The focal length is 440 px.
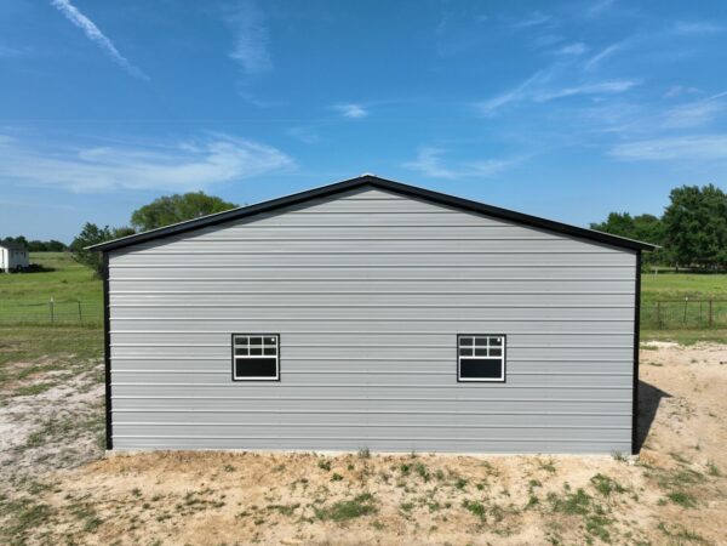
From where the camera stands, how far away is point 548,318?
8516 mm

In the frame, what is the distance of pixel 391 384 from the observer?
866 cm

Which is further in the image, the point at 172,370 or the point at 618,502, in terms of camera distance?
the point at 172,370

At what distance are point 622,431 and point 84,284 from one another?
50064mm

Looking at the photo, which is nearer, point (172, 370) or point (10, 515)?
point (10, 515)

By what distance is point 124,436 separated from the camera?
8797 mm

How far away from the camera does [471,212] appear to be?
8.55 m

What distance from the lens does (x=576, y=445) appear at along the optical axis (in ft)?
27.9

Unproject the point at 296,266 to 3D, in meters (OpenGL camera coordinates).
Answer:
(-1.33, 0.13, -8.71)

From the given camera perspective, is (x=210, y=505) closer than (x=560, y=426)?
Yes

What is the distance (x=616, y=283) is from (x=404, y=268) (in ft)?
13.3

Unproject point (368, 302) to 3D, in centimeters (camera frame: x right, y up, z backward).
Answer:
(11, -59, -868)

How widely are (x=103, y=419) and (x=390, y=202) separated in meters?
8.54

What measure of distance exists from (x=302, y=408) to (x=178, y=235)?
421cm

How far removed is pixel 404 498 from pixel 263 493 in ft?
7.63

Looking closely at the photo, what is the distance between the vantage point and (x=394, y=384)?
866 cm

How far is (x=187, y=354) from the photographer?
346 inches

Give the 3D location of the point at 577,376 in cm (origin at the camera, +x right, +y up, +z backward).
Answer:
(414, -201, -851)

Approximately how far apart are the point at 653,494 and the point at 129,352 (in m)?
9.84

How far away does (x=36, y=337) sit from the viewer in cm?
1992

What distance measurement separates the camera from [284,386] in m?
8.71
